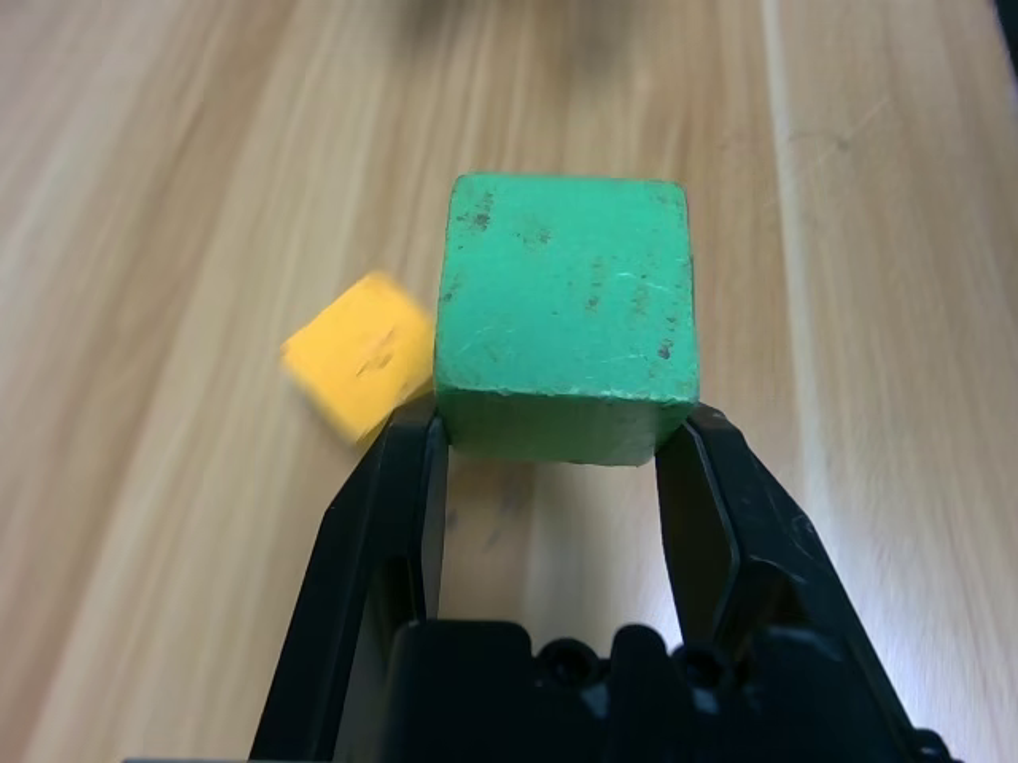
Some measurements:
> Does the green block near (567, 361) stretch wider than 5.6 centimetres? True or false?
false
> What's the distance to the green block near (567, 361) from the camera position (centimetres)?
9.1
